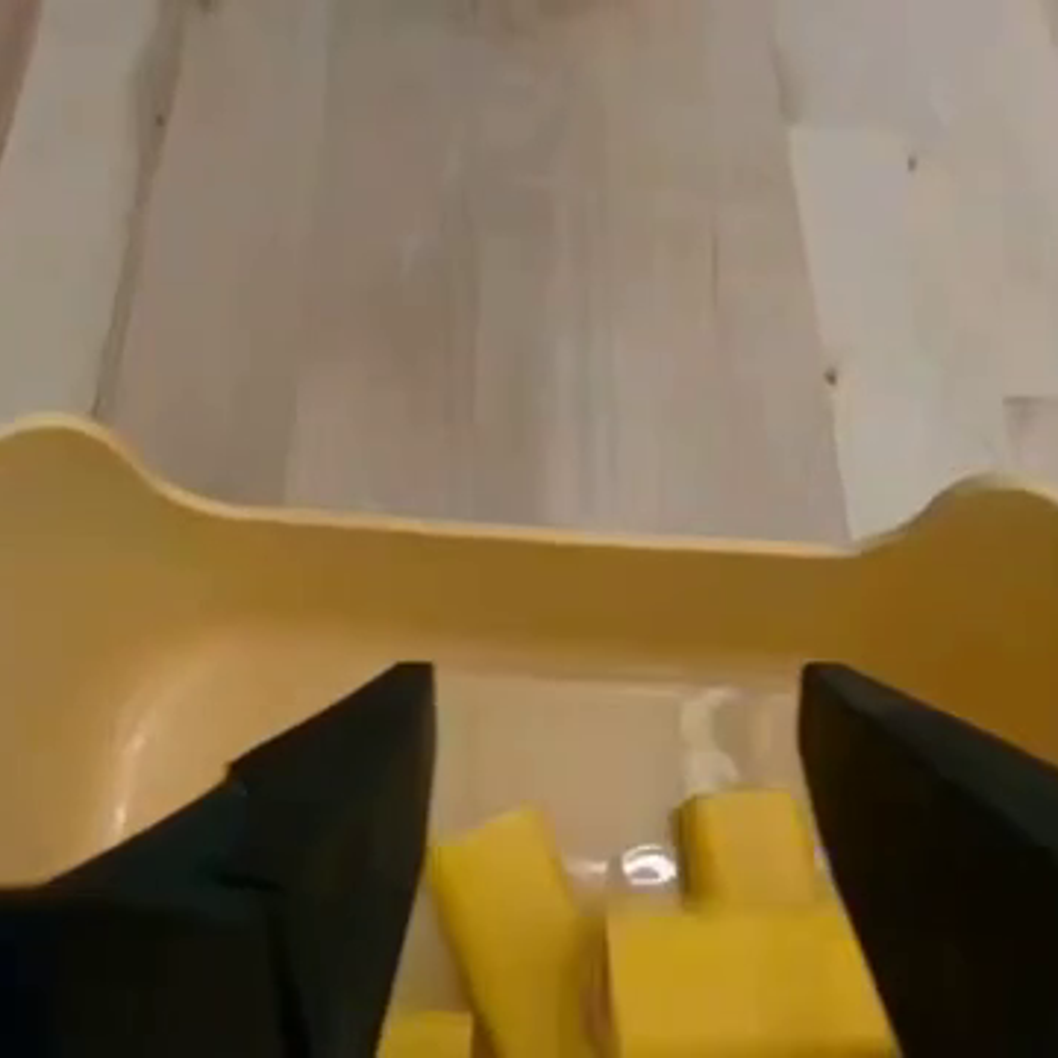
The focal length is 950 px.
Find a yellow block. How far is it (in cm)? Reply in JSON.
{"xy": [515, 924], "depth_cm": 17.7}
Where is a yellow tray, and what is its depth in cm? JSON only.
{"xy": [92, 627], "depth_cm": 18.4}
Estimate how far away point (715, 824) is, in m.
0.185
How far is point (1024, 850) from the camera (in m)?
0.066
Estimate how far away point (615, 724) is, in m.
0.206
